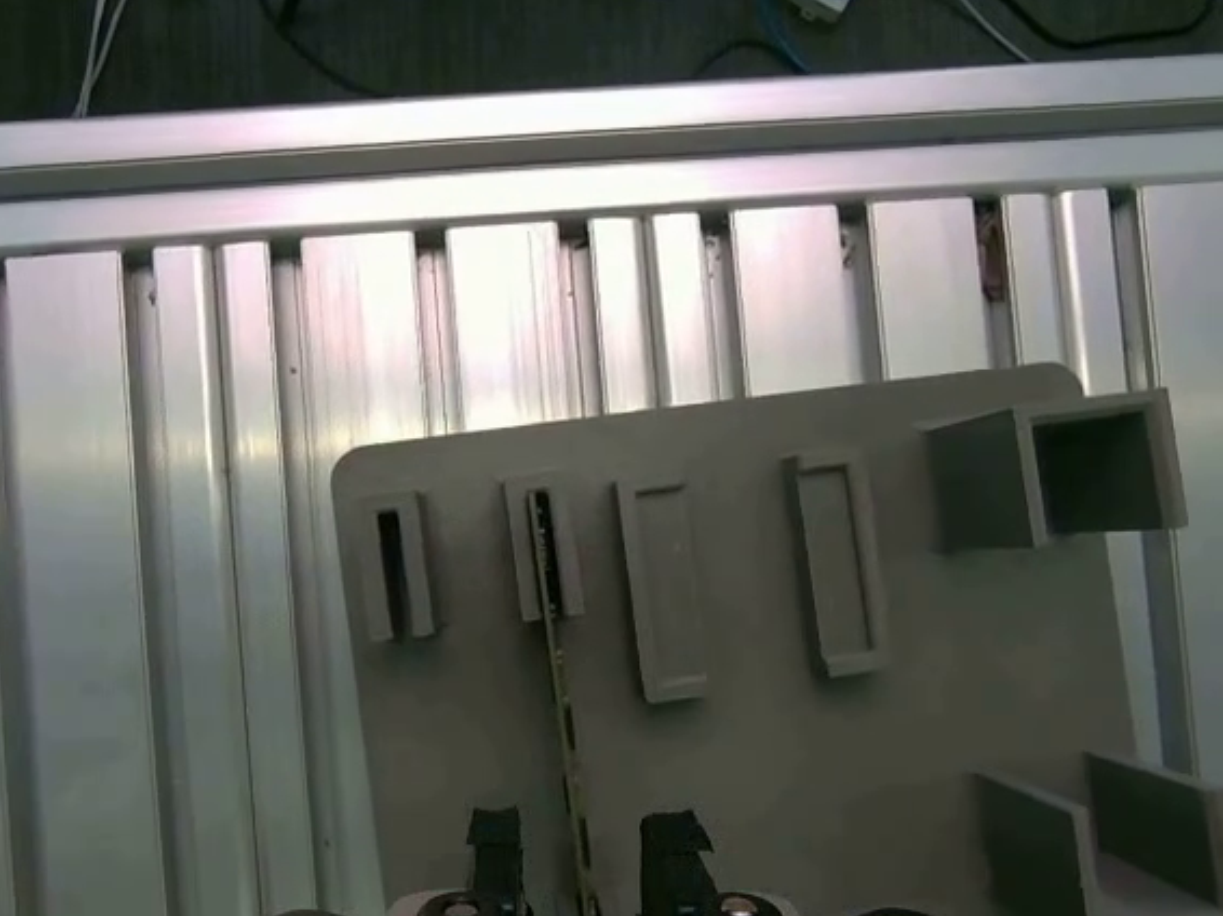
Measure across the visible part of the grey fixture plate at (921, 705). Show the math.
Actual span ~ 20.5 cm
Opposite edges: (371, 780), (1124, 686)
Span in the image = sqrt((1124 - 371)**2 + (780 - 686)**2) = 759 px
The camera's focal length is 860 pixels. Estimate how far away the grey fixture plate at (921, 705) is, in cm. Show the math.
Depth = focal length * actual span / span in the image = 860 * 20.5 / 759 = 23.2 cm
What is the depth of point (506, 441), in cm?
22.7
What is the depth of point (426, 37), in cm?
107.1
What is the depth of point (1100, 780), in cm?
22.5
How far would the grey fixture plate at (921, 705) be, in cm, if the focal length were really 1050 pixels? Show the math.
Depth = focal length * actual span / span in the image = 1050 * 20.5 / 759 = 28.4 cm
